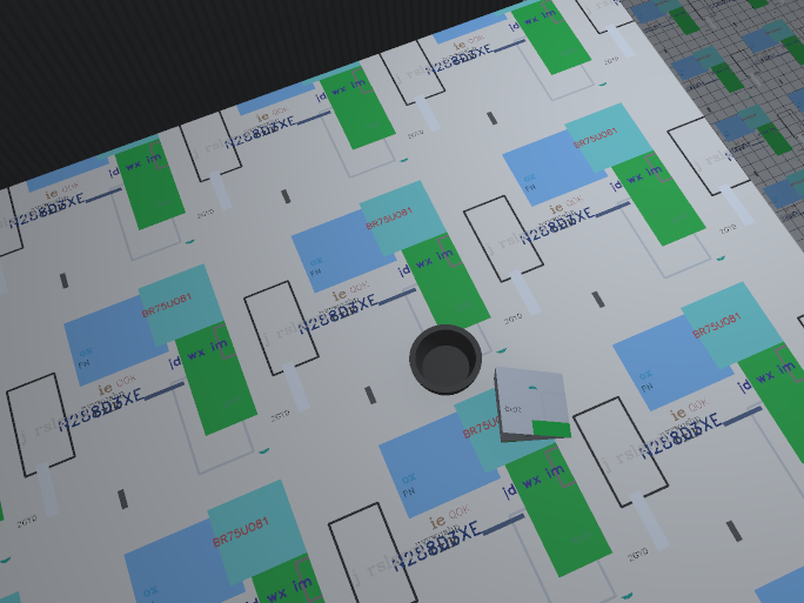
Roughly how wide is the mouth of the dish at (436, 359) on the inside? 5 centimeters
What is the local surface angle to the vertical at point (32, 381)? 90 deg
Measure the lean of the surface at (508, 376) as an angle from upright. 62 deg
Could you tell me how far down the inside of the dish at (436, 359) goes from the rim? 2 centimeters
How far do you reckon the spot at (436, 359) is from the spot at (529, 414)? 9 centimeters
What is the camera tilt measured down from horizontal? 65 deg
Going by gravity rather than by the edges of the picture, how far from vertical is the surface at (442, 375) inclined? 90 deg
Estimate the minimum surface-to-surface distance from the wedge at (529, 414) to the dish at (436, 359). 1 centimeter
